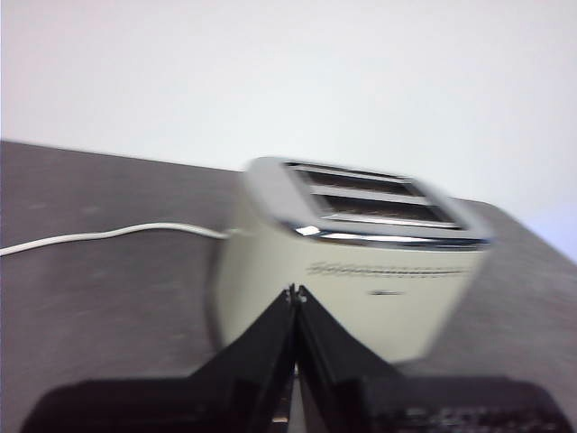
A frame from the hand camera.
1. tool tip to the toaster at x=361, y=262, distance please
The separation between the fingertips and the toaster at x=361, y=262 measures 21.0 cm.
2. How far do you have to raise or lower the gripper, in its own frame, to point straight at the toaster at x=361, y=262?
The up/down offset of the toaster at x=361, y=262 from the tool axis, in the gripper's own frame, is 8.0 cm down.
